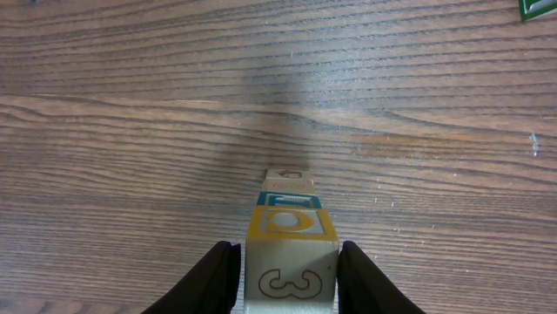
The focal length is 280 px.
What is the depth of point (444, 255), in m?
0.213
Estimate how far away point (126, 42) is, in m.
0.194
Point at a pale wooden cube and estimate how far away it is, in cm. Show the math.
Location: (292, 239)
Endpoints: (245, 259), (336, 262)
Span in pixels = √((336 − 245)² + (262 − 259)²) = 91 px
Actual span ≈ 2.7 cm
Depth = focal length × actual span ÷ span in pixels = 280 × 2.7 ÷ 91 = 8.3 cm
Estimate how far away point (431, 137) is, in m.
0.200
